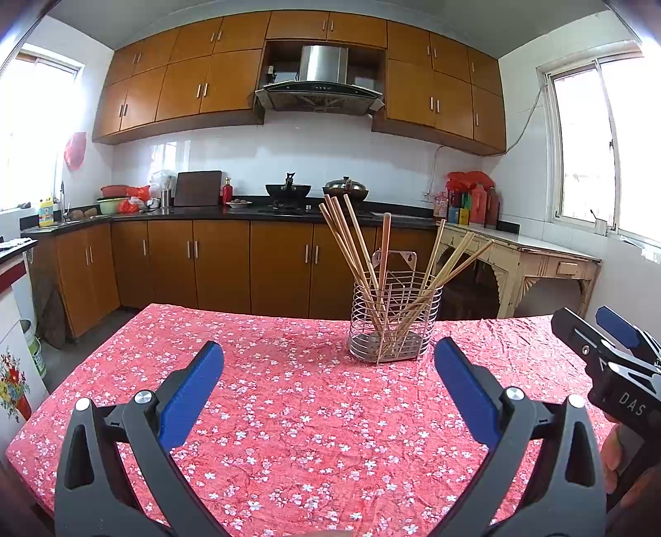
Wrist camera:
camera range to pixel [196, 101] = 1.34 meters
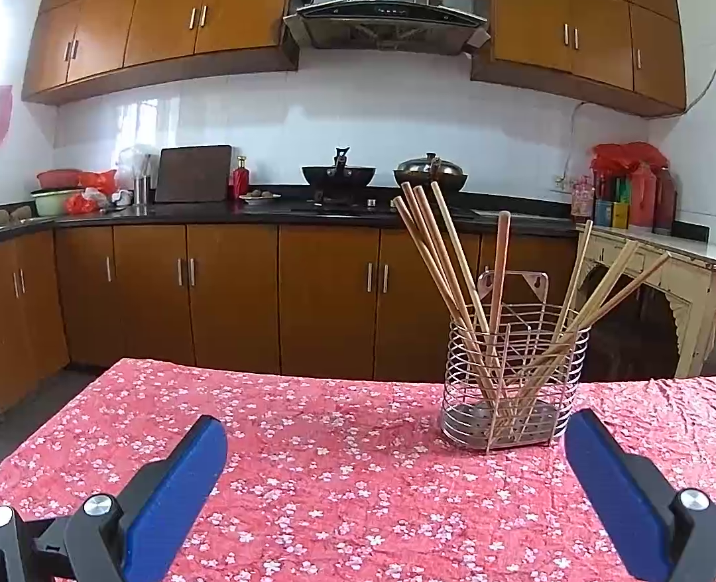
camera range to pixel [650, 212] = 1.57 meters
